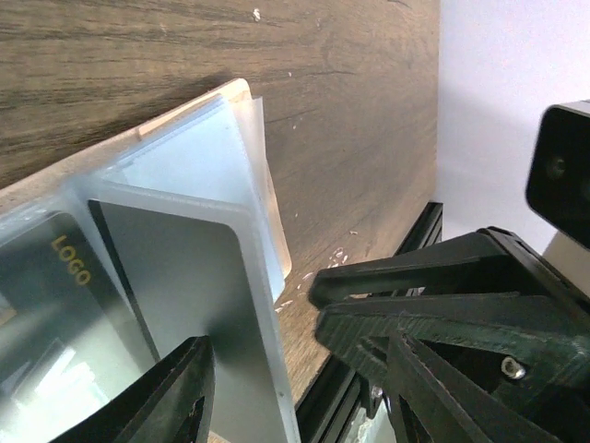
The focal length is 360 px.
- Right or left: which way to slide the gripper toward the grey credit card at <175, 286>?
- Left.
